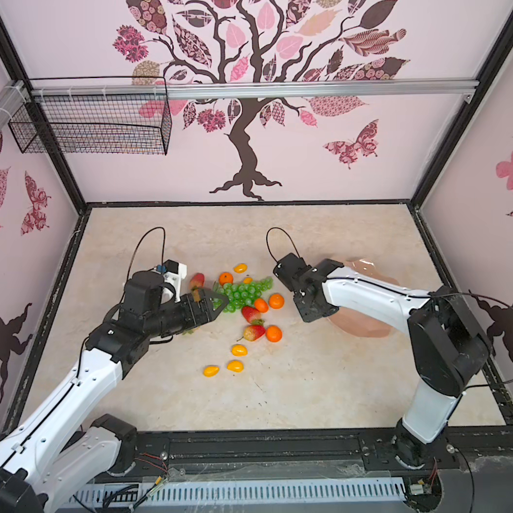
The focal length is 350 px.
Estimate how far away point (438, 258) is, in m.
1.153
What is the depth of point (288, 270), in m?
0.749
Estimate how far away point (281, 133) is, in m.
1.080
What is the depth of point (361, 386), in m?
0.850
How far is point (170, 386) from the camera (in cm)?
85.7
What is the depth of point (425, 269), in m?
1.068
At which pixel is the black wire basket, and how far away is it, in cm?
(75, 108), 94.3 cm
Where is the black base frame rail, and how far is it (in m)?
(494, 464), 0.745 m
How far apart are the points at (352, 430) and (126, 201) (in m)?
0.980
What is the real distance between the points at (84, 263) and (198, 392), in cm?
54.1
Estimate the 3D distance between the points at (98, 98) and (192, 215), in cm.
46.4
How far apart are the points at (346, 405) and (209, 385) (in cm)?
32.4
